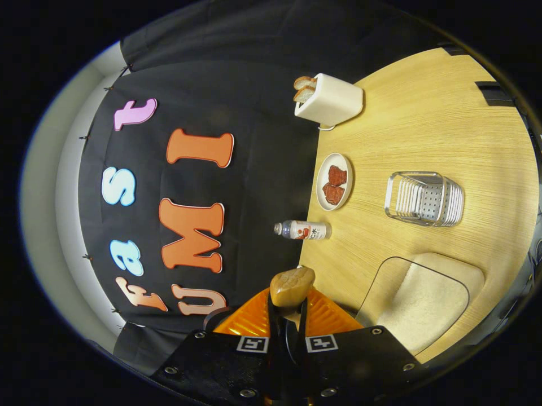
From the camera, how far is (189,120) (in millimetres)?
661

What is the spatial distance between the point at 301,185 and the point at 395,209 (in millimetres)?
504

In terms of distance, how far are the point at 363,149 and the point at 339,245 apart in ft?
1.144

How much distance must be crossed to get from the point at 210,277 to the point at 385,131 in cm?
96.6

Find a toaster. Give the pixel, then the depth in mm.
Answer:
(329, 101), 389 mm

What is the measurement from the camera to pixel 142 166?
0.652 m

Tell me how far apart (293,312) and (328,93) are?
1.671 ft

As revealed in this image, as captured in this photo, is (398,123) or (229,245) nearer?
(398,123)

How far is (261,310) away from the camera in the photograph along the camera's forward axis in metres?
0.096

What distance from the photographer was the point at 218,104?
2.188 feet

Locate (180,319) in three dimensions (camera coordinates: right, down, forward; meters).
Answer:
(-0.597, 0.827, 0.805)

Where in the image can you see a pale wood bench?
(429,129)

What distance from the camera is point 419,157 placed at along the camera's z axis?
0.844ft

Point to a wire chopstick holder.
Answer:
(425, 198)

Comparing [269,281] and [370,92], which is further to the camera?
[269,281]

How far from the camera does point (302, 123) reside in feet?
2.469

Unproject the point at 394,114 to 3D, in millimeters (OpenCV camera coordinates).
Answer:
(291, -248, 305)

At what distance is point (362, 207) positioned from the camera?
1.477 ft

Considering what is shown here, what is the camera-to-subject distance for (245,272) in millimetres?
822

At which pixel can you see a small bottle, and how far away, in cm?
(301, 230), 55.3 cm

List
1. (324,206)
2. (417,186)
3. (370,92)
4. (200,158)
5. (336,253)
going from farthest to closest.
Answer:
1. (200,158)
2. (324,206)
3. (336,253)
4. (370,92)
5. (417,186)
